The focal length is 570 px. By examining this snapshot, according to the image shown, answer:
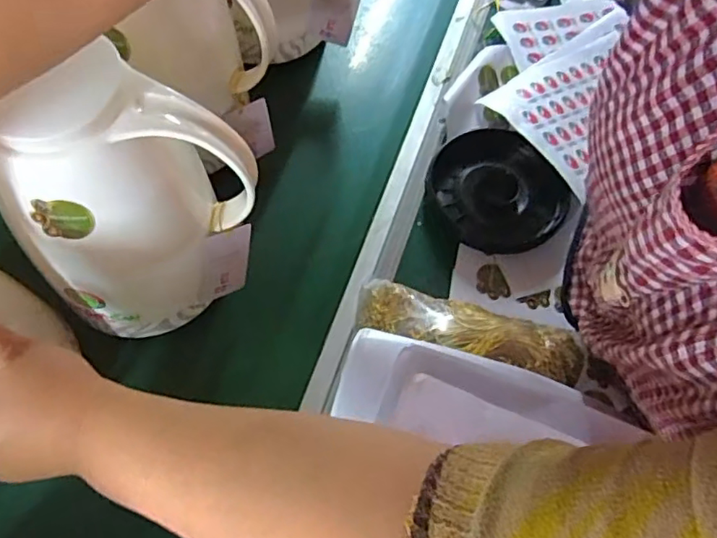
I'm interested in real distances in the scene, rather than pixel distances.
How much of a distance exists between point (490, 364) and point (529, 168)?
0.267 m

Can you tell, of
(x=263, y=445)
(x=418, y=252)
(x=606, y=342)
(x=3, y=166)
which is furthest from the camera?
(x=418, y=252)

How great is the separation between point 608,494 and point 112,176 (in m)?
0.312

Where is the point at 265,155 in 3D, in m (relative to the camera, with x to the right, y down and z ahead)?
(-0.100, -0.122, 0.599)

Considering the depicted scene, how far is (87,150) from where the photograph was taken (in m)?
0.324

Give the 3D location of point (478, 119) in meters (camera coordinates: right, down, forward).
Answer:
(0.134, -0.168, 0.646)

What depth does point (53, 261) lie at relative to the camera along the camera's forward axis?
381 mm

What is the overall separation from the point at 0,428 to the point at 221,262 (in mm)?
226

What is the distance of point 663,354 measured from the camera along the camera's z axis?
0.931 ft

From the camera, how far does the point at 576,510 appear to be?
0.220m

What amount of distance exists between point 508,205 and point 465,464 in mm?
378

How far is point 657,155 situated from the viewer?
0.956ft

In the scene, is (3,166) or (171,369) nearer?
(3,166)

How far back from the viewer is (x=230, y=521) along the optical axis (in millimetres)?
265

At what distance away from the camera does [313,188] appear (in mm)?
609

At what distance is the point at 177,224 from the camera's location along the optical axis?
1.365ft

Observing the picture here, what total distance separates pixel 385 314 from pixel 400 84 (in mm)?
344

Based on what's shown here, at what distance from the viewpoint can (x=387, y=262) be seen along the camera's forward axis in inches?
21.95

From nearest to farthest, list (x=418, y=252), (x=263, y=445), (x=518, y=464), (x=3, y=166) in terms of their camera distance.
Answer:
(x=518, y=464)
(x=263, y=445)
(x=3, y=166)
(x=418, y=252)

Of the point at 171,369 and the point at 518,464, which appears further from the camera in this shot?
the point at 171,369

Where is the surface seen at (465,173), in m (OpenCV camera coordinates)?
(0.113, -0.101, 0.609)

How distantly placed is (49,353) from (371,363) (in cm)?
21.9
